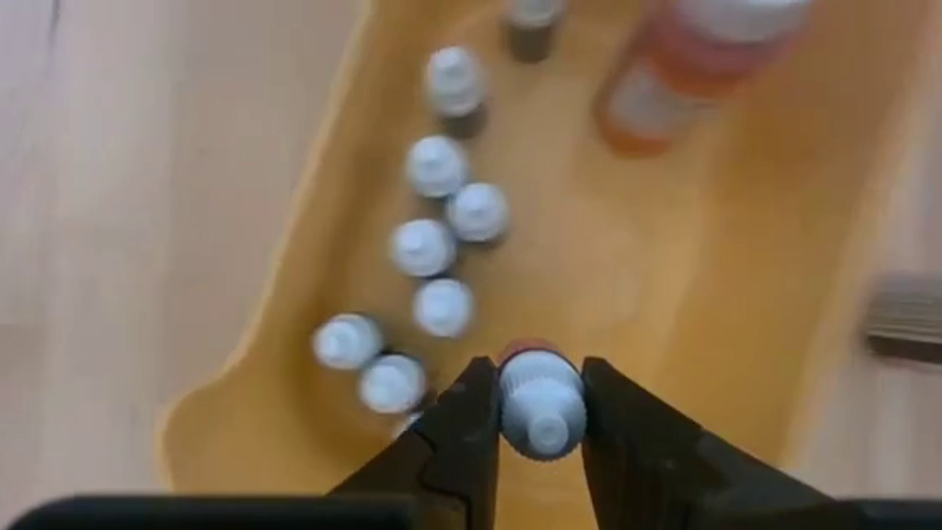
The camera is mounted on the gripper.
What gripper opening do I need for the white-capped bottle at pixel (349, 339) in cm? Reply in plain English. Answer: A grasp on the white-capped bottle at pixel (349, 339) requires a jaw opening of about 2.0 cm.
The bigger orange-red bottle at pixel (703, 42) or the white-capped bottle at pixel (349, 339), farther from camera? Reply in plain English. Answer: Of the bigger orange-red bottle at pixel (703, 42) and the white-capped bottle at pixel (349, 339), the one sitting further away is the white-capped bottle.
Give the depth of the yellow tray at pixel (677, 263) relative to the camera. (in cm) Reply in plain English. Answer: The yellow tray at pixel (677, 263) sits 20.2 cm from the camera.
